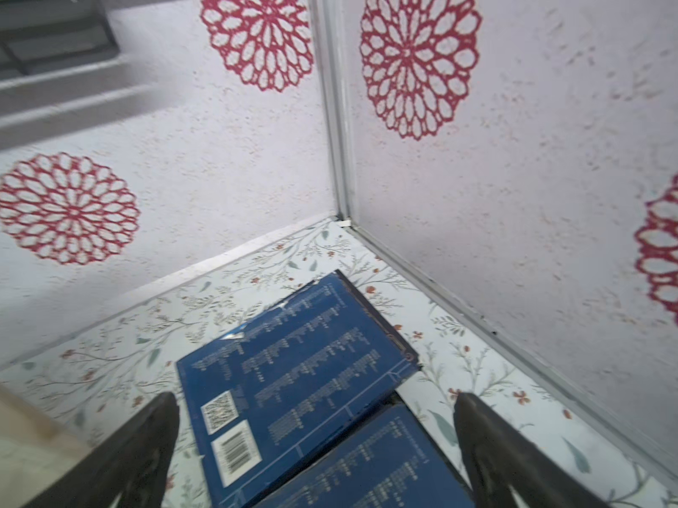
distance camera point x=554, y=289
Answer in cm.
33.8
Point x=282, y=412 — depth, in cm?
24.7
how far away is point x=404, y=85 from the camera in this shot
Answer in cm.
40.2
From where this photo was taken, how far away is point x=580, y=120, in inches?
10.2
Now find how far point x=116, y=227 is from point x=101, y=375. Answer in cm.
21.8
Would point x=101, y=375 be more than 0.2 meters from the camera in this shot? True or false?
True
